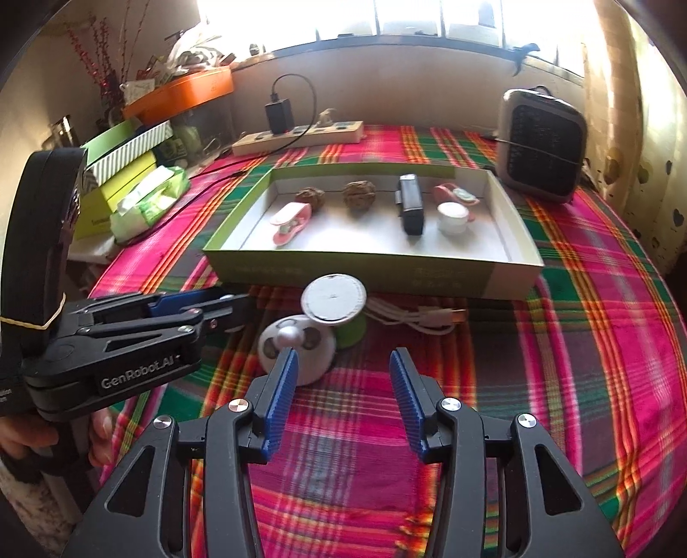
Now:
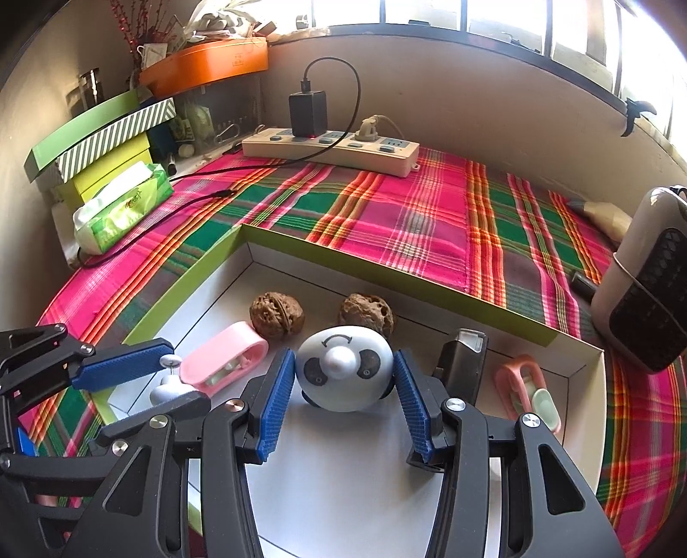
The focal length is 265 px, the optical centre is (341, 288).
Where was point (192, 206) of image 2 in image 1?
[215, 186]
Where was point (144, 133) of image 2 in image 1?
[151, 150]
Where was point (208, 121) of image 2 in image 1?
[196, 137]
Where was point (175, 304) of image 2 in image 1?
[250, 206]
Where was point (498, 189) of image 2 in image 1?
[424, 137]
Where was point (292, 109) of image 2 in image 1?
[268, 115]
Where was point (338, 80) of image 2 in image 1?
[294, 90]
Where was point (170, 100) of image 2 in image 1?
[167, 122]
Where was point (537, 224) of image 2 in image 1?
[455, 149]
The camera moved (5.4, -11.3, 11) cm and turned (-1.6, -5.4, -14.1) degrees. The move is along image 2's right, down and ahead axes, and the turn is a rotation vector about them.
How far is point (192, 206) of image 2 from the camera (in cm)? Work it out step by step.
Match in image 1: (215, 186)
Lens distortion: too large to triangulate
Depth by eye ≈ 25.7 cm
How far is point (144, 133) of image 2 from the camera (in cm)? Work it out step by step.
Match in image 1: (151, 150)
Lens distortion: too large to triangulate
Depth by eye ≈ 28.0 cm
